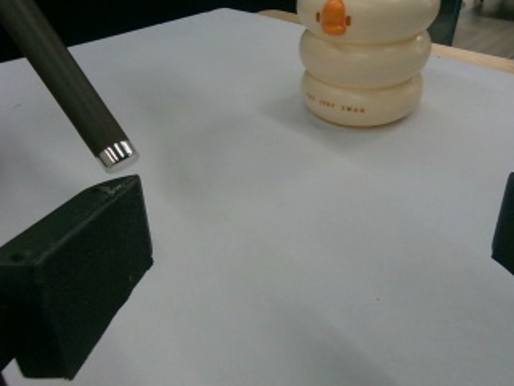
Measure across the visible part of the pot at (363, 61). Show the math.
Physical size ≈ 9.1 cm
Edge pixels: (302, 63), (424, 63)
Apparent size = 424 − 302 = 122 px
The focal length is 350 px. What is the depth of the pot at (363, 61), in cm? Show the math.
Depth = focal length × physical size / apparent size = 350 × 9.1 / 122 = 26.1 cm
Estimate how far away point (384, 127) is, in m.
0.281
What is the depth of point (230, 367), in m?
0.143
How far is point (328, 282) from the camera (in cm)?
17.2
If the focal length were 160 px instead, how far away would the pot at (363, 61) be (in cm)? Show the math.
Depth = focal length × physical size / apparent size = 160 × 9.1 / 122 = 11.9 cm
